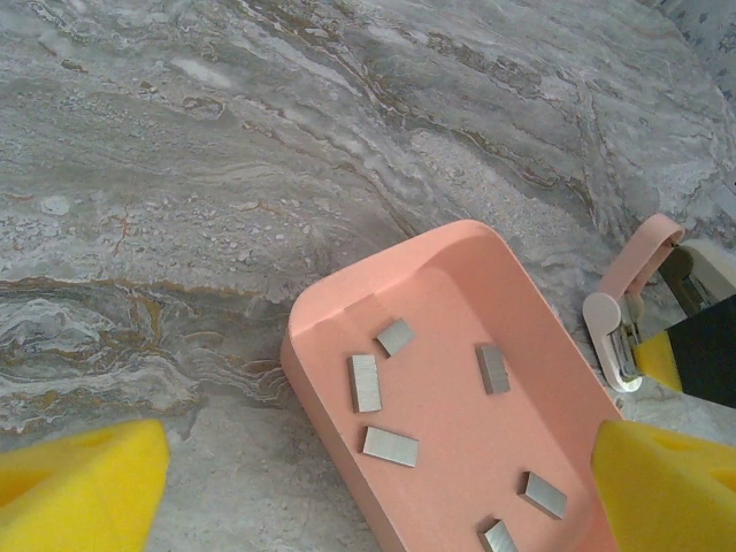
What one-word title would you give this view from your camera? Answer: Sorting
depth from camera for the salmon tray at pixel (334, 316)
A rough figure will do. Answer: about 23 centimeters
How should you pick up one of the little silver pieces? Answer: Pinch it gently by its sides
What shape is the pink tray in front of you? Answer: It is a rectangle with rounded corners.
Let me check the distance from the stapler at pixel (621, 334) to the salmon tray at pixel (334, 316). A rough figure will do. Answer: about 18 centimeters
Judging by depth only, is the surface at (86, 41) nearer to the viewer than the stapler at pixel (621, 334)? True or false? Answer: true
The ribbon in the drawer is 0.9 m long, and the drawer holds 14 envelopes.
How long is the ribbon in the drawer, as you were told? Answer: The ribbon is 0.9 m long.
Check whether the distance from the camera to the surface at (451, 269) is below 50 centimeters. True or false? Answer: true
